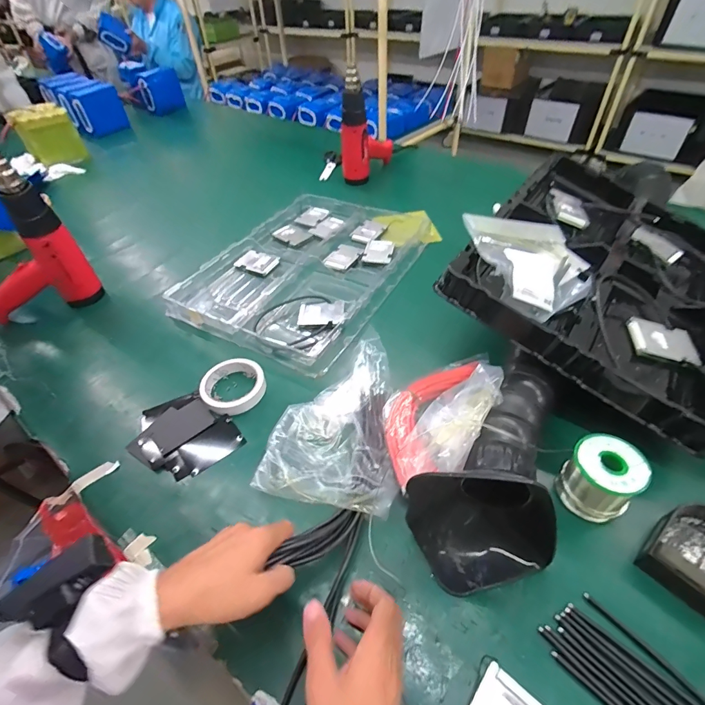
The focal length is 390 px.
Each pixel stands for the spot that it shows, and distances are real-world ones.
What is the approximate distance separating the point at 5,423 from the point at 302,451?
578 millimetres

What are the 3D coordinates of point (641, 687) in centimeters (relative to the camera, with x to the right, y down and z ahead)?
(24.9, 28.8, 33.3)

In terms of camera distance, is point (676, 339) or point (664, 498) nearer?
point (664, 498)

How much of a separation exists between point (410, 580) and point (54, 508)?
0.456 meters

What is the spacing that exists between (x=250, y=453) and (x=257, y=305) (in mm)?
290

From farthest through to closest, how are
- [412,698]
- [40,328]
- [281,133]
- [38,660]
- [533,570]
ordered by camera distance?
[281,133] > [40,328] > [533,570] > [412,698] > [38,660]

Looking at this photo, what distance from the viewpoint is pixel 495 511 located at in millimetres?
421

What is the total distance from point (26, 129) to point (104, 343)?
921mm

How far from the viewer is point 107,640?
0.868 feet

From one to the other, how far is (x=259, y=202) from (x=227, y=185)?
0.168m

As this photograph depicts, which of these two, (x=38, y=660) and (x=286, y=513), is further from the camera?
(x=286, y=513)

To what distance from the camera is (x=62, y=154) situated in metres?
1.190

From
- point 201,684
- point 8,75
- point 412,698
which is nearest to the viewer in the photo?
point 412,698

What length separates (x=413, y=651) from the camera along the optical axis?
36.0 centimetres

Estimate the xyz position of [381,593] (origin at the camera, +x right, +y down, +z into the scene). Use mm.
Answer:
(26, 215, 345)

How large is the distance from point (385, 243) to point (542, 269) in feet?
1.263

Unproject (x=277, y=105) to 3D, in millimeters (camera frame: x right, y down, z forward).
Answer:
(-329, -1082, 1696)

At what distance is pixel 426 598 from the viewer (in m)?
0.389

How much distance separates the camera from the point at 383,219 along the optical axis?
0.898 meters

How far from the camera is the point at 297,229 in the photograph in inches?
35.71

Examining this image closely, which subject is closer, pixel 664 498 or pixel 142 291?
pixel 664 498

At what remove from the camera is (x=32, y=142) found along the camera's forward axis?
1139mm

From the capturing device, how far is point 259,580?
12.97 inches
